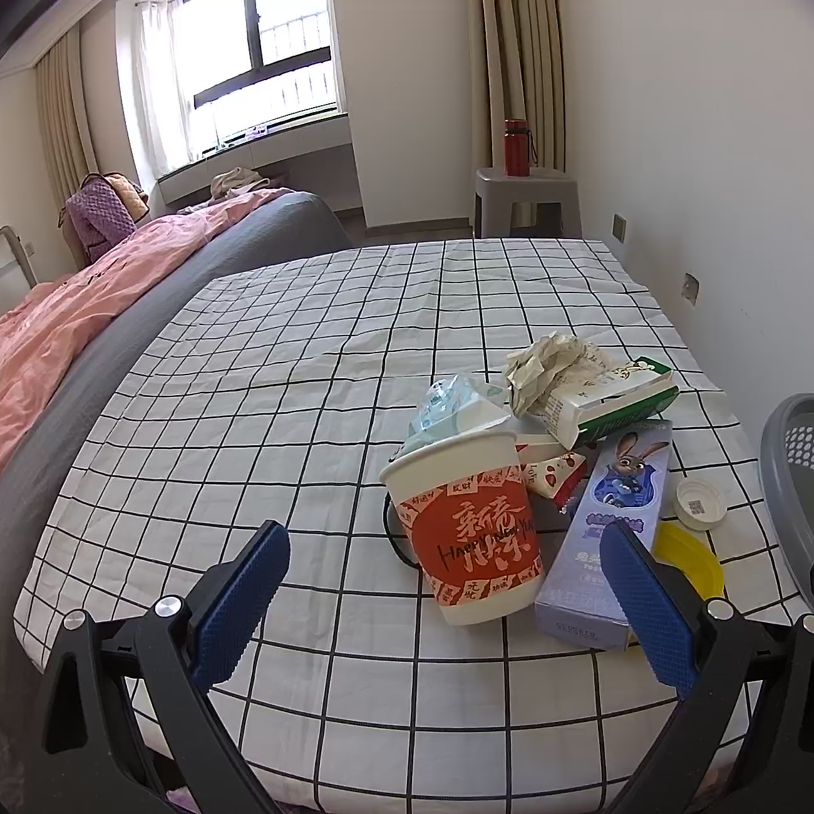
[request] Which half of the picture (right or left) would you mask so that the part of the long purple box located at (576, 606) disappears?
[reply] right
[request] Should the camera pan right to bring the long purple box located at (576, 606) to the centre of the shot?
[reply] yes
